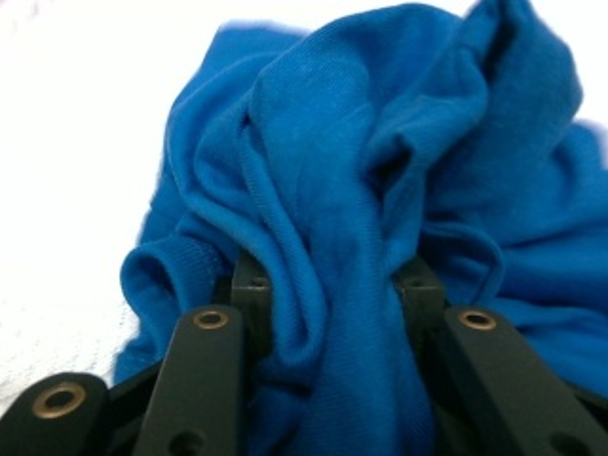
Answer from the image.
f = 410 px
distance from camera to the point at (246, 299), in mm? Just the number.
79
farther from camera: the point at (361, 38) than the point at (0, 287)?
no
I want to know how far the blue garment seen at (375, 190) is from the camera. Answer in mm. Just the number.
85
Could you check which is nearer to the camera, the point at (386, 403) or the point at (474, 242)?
point at (386, 403)
